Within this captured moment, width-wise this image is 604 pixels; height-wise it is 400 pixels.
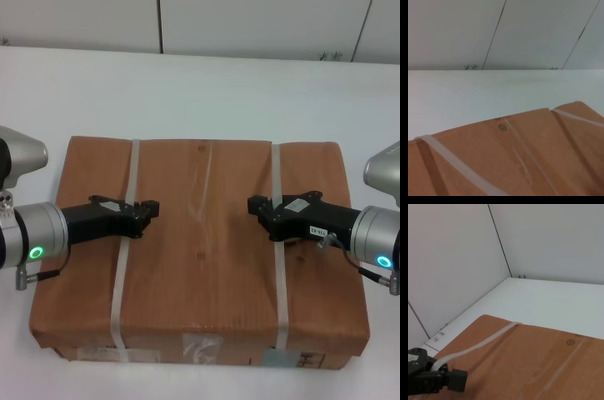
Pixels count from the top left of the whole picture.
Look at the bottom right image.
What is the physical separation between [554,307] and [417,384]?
482 mm

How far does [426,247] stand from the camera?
783 millimetres

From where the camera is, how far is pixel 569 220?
28.94 inches

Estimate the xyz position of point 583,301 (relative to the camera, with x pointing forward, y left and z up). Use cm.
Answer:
(74.1, -22.7, 0.2)

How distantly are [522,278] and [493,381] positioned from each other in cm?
55.2

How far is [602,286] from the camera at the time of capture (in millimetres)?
776

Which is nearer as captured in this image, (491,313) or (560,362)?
(560,362)

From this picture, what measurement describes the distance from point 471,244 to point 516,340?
0.437 meters

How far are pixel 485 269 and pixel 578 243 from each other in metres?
0.368

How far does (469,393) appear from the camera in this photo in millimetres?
525

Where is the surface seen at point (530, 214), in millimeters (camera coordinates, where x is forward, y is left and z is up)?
(810, -78, 284)

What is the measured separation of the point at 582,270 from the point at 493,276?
1.165 feet

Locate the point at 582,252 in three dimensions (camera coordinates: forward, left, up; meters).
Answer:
(0.770, -0.232, 0.150)

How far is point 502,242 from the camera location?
973mm

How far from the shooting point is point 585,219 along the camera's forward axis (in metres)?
0.703

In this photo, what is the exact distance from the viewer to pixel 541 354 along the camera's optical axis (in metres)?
0.557

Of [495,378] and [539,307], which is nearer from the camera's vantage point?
[495,378]

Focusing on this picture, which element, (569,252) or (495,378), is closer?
(495,378)

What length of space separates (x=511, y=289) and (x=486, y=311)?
149 millimetres

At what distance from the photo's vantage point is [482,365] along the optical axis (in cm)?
58.7

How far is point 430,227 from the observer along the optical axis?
77.5cm
